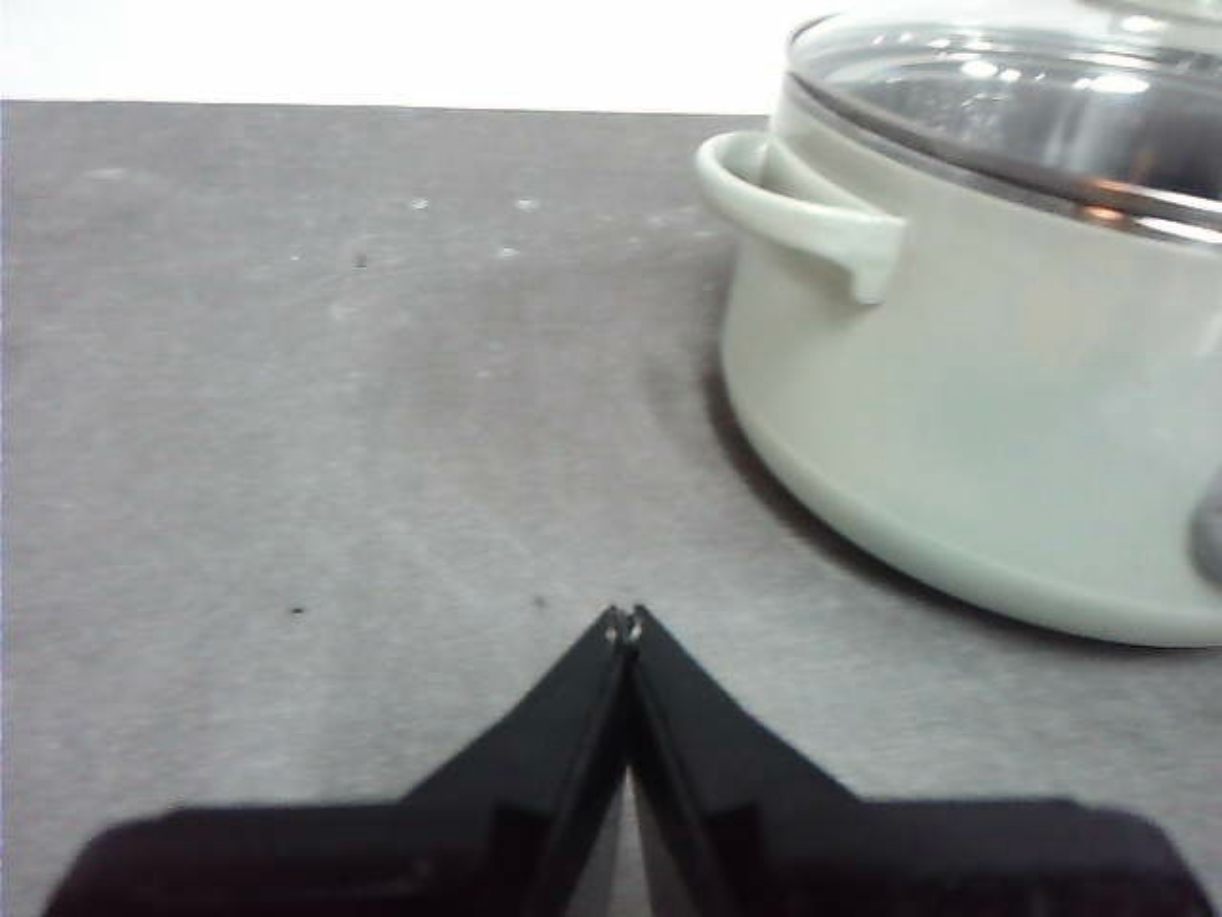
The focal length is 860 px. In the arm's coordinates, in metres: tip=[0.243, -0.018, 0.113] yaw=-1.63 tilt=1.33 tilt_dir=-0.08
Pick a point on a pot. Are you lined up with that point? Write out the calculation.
Pot: pixel (993, 402)
Going straight down, the gripper lands: below the image
Gap right in the image ≈ 0.096 m
Gap up in the image ≈ 0.109 m
Image right, in the arm's axes = (cos(yaw), sin(yaw)) = (cos(-1.63), sin(-1.63)) = (-0.059, -0.998)
Image up, in the arm's axes = (-sin(yaw), cos(yaw)) = (0.998, -0.059)
Move = gap right * image right + gap up * image up = 0.096 * (-0.059, -0.998) + 0.109 * (0.998, -0.059) = (0.103, -0.102) m
Goal = tip + move = (0.243, -0.018) + (0.103, -0.102) = (0.346, -0.120) m
Length of the move = sqrt(0.103^2 + (-0.102)^2) = 0.145 m
Lined up (within 0.02 m)? 0.145 >= 0.02, so no
